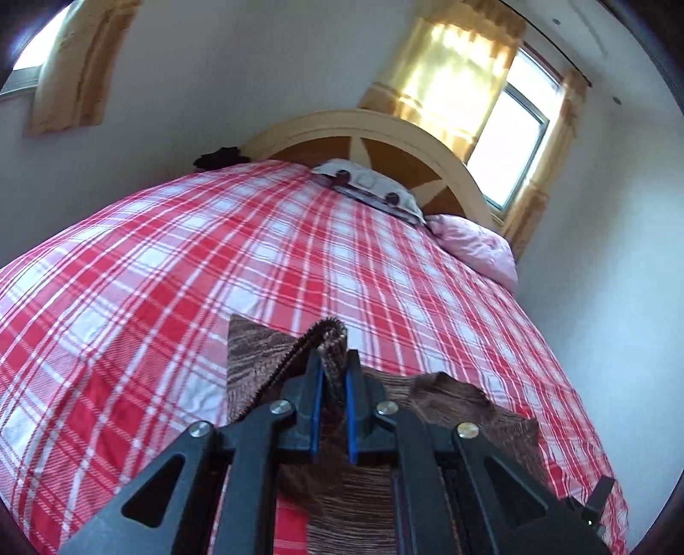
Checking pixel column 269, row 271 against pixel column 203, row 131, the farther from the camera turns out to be pixel column 203, row 131.
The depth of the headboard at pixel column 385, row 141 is 137.4 cm.
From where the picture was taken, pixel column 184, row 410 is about 18.9 cm away.
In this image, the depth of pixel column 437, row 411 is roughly 30.2 cm.
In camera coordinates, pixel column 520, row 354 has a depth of 58.9 cm.
